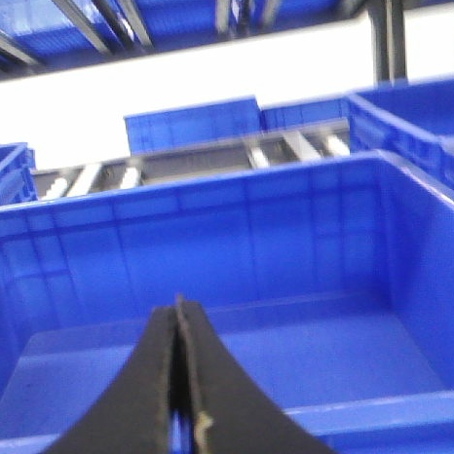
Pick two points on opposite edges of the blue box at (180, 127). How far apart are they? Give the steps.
Physical span ≈ 42.5 cm
Edges: (128, 135), (259, 116)
Apparent span = √((259 - 128)² + (135 - 116)²) = 132 px
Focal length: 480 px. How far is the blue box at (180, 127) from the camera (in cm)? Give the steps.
Distance from the camera = focal length × physical span / apparent span = 480 × 42.5 / 132 = 154.5 cm
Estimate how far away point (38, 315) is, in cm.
55.5
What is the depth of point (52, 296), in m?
0.55
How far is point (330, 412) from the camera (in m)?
0.20
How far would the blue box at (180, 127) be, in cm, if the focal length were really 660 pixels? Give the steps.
Distance from the camera = focal length × physical span / apparent span = 660 × 42.5 / 132 = 212.5 cm
